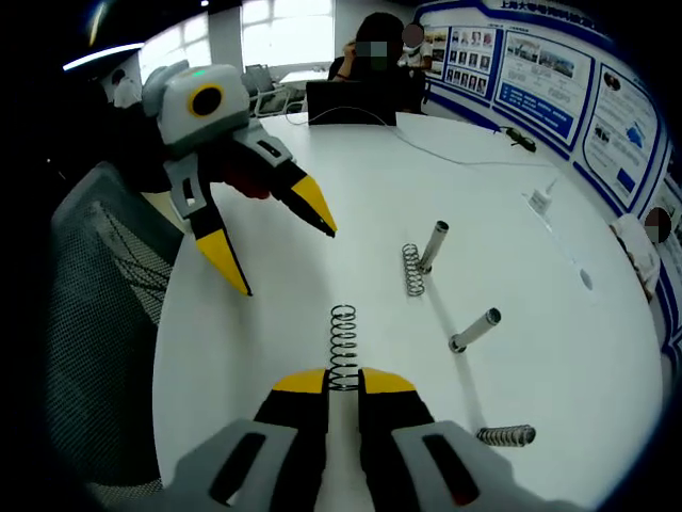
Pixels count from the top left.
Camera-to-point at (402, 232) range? approx. 246 millimetres
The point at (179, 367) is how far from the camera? approx. 141 millimetres
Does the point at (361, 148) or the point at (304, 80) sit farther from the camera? the point at (304, 80)
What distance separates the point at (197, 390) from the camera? approx. 132 millimetres
